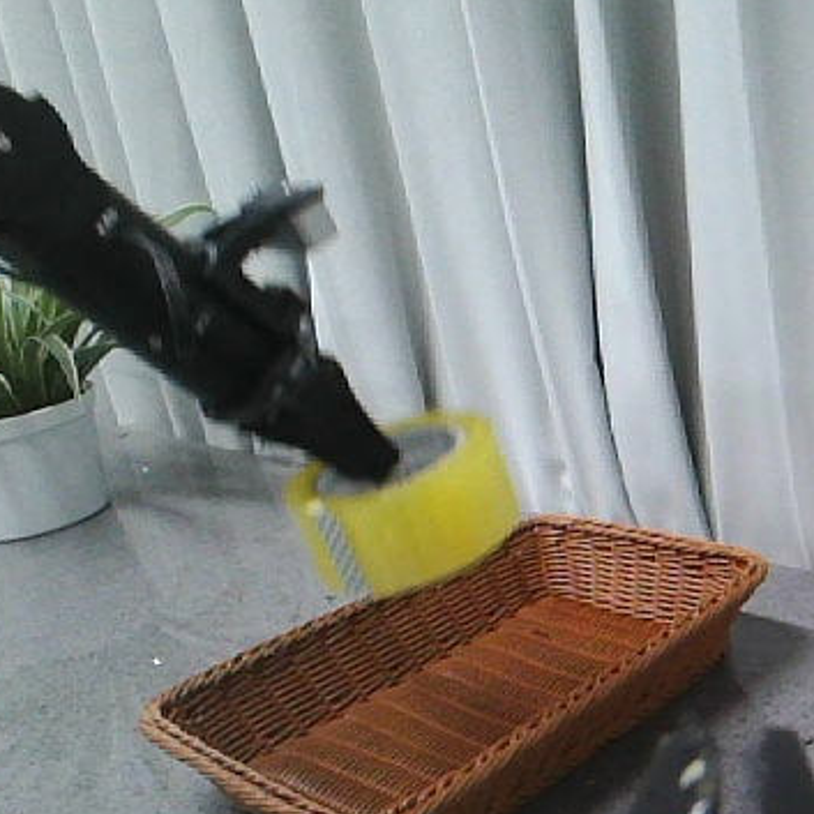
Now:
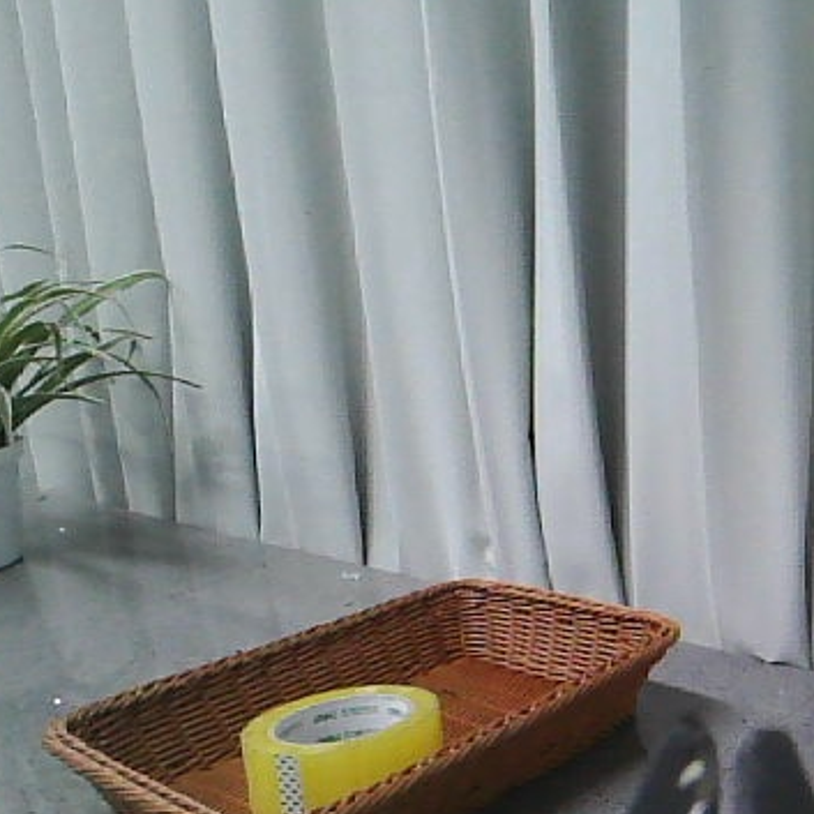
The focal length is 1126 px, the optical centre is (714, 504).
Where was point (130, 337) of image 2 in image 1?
hidden
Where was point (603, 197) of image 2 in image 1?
[654, 98]
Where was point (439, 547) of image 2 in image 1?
[514, 475]
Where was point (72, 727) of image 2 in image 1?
[166, 709]
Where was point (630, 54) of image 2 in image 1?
out of view
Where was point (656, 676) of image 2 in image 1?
[747, 608]
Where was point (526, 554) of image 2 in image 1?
[604, 479]
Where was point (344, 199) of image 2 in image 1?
[384, 115]
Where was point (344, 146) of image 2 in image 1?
[377, 59]
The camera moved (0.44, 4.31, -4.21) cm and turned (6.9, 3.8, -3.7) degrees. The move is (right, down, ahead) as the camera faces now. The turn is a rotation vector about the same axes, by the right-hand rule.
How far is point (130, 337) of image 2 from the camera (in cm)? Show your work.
In image 1: hidden, so can't triangulate
Depth ≈ 126.7 cm
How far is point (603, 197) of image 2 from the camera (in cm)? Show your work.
In image 1: (654, 98)
Lens distortion: small
Corrected for the turn = (654, 98) rotated by (-6.9, -3.8, 3.7) degrees = (603, 239)
Shift in y = 239 − 197 = 42 px
Pixels from centre = 239 − 504 = -265 px
Depth = (focal length × move down − pixels from centre × move ahead) / shift = (1126 × 4.31 − (-265) × (-4.21)) / 42 = (4853.06 − 1115.65) / 42 = 3737.41 / 42 = 89.0 cm
